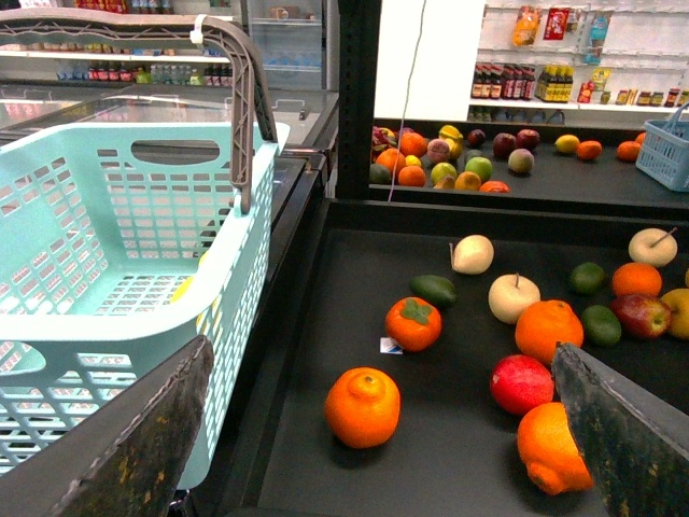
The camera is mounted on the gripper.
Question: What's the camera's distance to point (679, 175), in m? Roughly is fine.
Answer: about 1.28 m

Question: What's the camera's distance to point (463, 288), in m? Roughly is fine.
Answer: about 0.82 m

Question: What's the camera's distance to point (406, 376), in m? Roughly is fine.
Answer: about 0.63 m

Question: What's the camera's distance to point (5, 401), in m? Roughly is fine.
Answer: about 0.23 m

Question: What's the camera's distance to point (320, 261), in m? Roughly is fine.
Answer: about 0.87 m

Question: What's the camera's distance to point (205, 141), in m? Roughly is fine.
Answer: about 0.54 m

